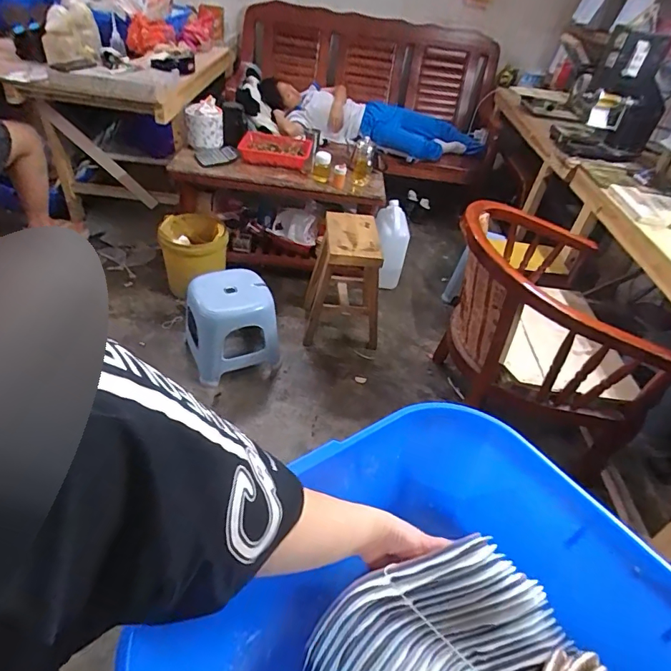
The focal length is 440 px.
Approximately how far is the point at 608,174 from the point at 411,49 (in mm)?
1454

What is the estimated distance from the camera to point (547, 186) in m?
2.003

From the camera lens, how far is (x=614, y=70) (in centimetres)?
129.5

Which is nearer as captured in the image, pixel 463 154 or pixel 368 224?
pixel 368 224

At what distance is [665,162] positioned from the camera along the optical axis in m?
1.423

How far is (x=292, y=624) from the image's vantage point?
54.6 centimetres

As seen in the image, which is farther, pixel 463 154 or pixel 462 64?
pixel 463 154

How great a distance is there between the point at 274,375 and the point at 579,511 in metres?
1.231

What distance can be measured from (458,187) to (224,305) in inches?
67.36

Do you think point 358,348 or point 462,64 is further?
point 462,64

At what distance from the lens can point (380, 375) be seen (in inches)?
68.76

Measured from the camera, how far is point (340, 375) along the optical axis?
68.31 inches

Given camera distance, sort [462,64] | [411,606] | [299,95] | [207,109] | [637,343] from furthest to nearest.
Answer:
[299,95]
[462,64]
[207,109]
[637,343]
[411,606]

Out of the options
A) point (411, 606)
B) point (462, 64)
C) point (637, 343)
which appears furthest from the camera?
point (462, 64)

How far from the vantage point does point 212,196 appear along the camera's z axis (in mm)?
1895

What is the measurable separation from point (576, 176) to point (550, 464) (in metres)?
1.333

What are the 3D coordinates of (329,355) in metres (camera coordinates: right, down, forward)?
(-0.024, 0.079, 1.783)

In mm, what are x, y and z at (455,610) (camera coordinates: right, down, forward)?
(128, 293, 473)

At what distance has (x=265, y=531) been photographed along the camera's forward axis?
1.014 feet

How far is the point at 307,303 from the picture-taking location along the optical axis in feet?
6.369

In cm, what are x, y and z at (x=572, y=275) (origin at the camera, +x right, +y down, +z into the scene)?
(87.3, -22.3, 163.5)

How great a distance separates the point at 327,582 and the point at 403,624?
0.462 ft

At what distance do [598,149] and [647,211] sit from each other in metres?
0.451
